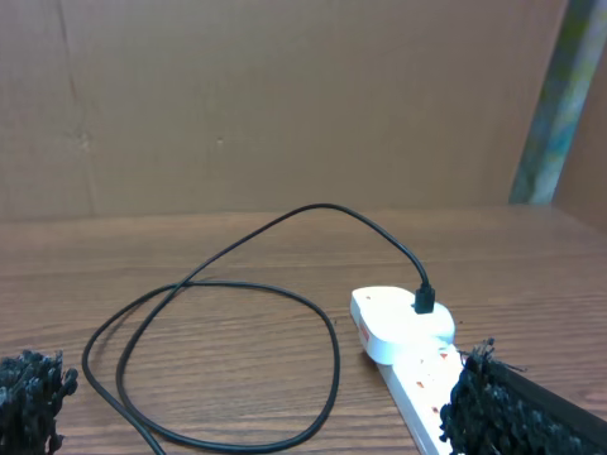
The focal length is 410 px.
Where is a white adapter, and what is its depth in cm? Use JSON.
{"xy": [407, 339], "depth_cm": 30.5}
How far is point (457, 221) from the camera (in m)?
0.61
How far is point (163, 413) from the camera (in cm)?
30.5
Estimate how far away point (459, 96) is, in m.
0.60
